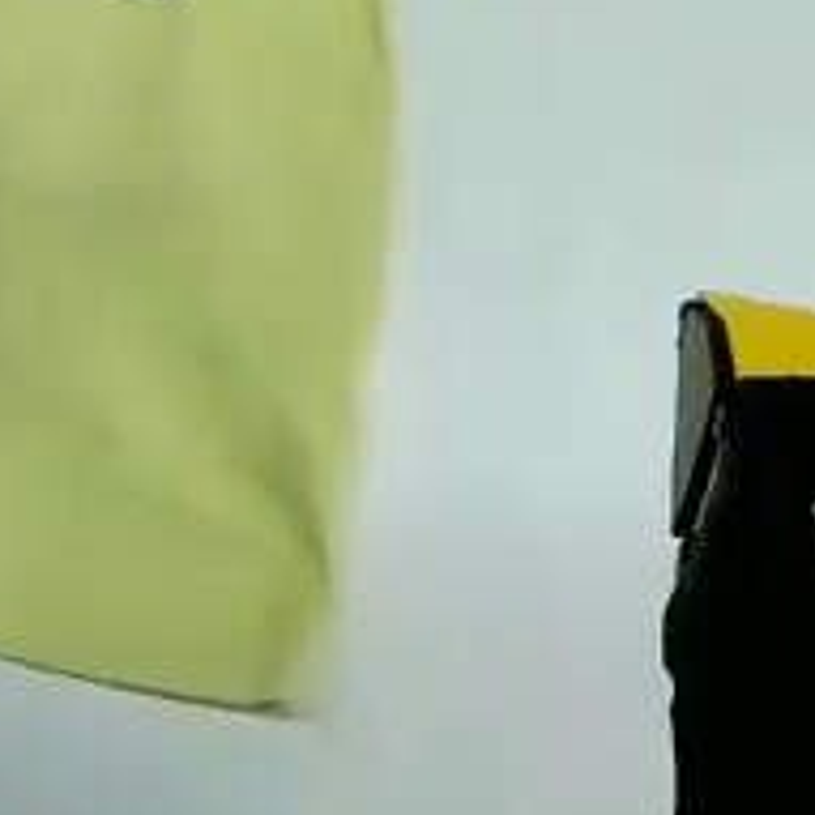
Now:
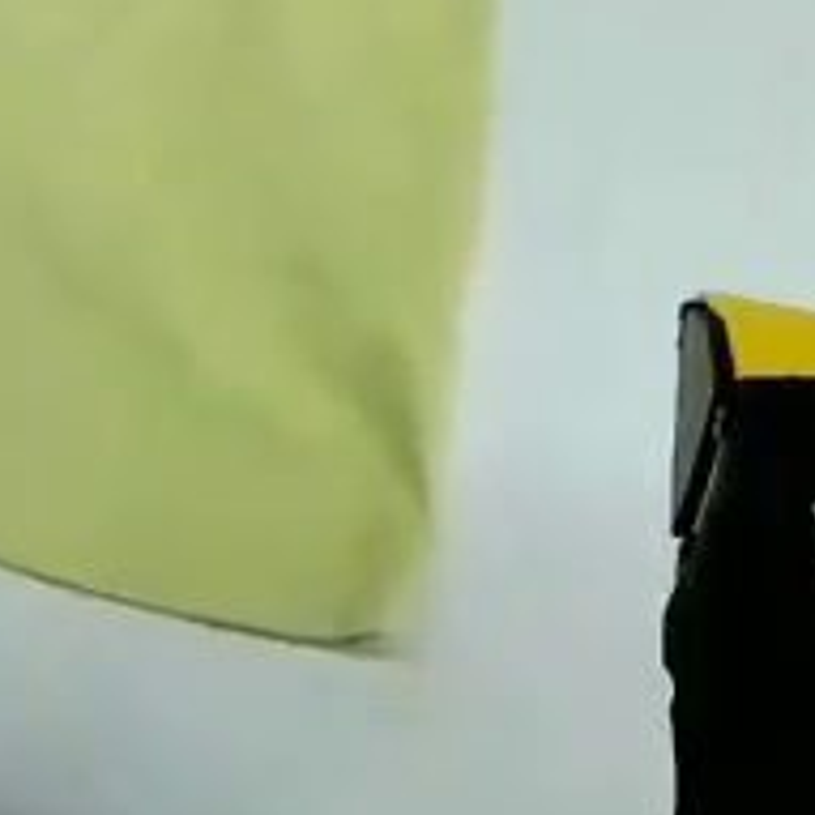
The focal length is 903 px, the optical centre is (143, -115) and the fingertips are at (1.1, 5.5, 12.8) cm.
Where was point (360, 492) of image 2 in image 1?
[267, 569]
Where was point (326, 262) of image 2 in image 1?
[233, 347]
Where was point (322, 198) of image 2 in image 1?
[227, 288]
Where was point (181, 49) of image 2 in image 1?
[91, 144]
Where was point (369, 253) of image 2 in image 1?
[275, 338]
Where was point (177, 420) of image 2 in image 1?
[90, 501]
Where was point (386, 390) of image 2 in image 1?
[289, 475]
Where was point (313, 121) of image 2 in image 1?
[218, 212]
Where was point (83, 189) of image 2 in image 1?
out of view
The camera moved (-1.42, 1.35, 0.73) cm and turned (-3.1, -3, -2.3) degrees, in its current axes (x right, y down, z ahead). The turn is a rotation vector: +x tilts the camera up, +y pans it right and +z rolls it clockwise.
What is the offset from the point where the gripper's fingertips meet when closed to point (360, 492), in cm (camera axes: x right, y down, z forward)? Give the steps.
Match in image 1: (267, 569)
Lens distortion: too large to triangulate
Depth ≈ 13.9 cm
Right of the camera ≈ 4.1 cm
Down from the camera ≈ 11.5 cm
From the fingertips = (right, down, depth) - fingertips = (4.1, 11.5, 13.9) - (1.1, 5.5, 12.8) = (3.0, 6.0, 1.1) cm
Between the fingers? no
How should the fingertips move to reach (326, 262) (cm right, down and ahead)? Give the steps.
Match in image 1: (233, 347)
Lens distortion: too large to triangulate
Depth ≈ 17.7 cm
Right of the camera ≈ 3.9 cm
Down from the camera ≈ 8.0 cm
From the fingertips = (right, down, depth) - fingertips = (3.9, 8.0, 17.7) - (1.1, 5.5, 12.8) = (2.8, 2.5, 4.9) cm
Between the fingers? no
